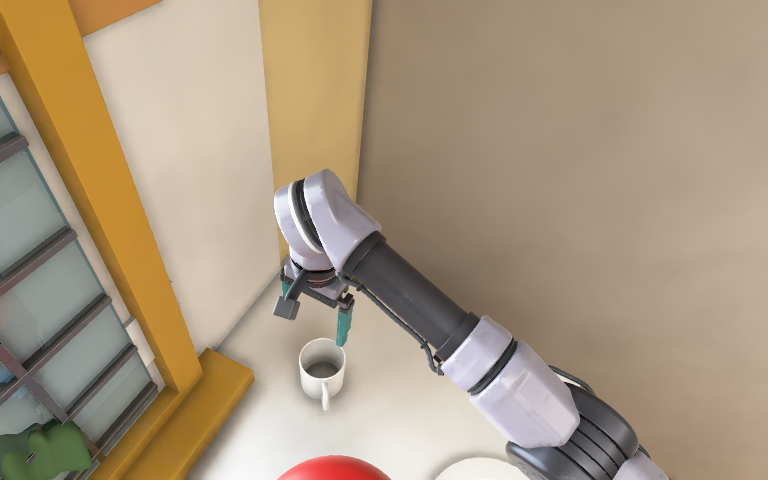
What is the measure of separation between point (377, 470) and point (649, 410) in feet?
4.339

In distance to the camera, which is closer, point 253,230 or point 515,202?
point 253,230

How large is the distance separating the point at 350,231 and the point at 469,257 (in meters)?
1.062

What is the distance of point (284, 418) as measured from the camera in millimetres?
952

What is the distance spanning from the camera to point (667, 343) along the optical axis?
4.681 ft

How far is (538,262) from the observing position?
4.702 feet

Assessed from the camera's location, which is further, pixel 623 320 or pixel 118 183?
pixel 623 320

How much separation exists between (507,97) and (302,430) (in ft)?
2.807

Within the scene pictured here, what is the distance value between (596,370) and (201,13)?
1567mm

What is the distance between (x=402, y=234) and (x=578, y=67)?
757mm

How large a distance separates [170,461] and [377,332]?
473 mm

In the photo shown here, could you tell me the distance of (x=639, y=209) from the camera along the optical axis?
118.5 centimetres

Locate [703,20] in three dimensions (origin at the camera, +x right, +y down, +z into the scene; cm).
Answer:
(58.2, -40.0, 88.6)

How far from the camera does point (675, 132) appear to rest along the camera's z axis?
1.033 metres

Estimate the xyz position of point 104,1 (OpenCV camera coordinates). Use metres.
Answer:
(-0.283, -0.241, 0.493)

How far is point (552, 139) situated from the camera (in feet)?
3.811

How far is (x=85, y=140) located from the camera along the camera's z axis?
1.652 ft

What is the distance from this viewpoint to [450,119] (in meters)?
1.244

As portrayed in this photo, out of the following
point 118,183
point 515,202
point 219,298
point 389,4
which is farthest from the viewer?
point 515,202

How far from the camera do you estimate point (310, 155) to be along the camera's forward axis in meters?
1.134

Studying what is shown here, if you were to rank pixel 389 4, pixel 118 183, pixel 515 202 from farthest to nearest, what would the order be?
pixel 515 202, pixel 389 4, pixel 118 183

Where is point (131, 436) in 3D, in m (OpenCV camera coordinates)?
(-0.433, 0.337, 0.834)

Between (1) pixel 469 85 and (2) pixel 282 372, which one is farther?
(1) pixel 469 85
